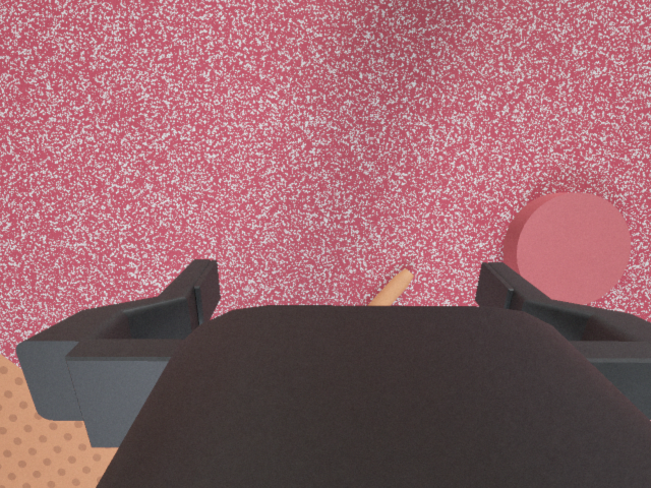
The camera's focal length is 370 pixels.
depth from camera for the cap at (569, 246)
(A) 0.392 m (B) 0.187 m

B

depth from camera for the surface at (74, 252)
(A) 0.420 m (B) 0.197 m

B

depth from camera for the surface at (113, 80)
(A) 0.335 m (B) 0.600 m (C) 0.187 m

C

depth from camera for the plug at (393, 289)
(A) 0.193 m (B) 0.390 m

A

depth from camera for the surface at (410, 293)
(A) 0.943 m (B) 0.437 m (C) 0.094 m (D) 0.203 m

D

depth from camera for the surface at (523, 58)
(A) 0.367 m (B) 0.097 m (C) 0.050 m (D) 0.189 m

D

